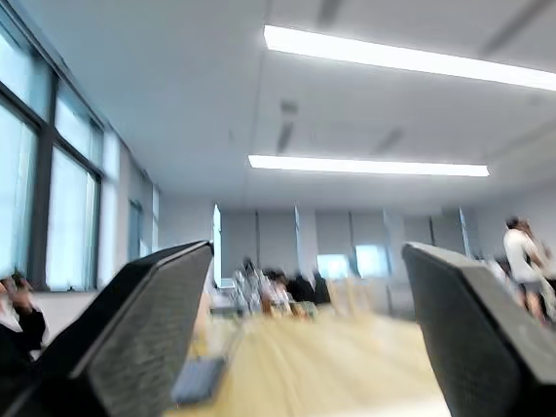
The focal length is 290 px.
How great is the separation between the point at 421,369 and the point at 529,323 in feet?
1.737

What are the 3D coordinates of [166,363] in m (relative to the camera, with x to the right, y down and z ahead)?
(-0.026, 0.036, 0.069)

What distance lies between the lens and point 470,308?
0.060 m

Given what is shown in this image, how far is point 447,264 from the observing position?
0.071 metres

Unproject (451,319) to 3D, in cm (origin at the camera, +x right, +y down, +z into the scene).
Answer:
(4.2, 2.7, 6.7)

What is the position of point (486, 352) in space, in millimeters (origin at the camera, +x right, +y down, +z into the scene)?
(42, 29, 56)

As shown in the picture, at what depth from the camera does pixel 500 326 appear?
5.4cm

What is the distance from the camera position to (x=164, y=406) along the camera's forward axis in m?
0.070

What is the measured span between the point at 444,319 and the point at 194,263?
68 mm

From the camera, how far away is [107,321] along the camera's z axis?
0.185 feet

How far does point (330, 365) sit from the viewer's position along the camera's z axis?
1.705 ft

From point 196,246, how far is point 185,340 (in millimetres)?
25

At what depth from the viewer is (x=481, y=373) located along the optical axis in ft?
0.192

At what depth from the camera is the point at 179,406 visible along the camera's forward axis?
0.404 m

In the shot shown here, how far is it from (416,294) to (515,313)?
0.030 meters

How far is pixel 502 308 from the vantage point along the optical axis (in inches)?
2.28

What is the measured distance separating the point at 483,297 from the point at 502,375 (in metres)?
0.015
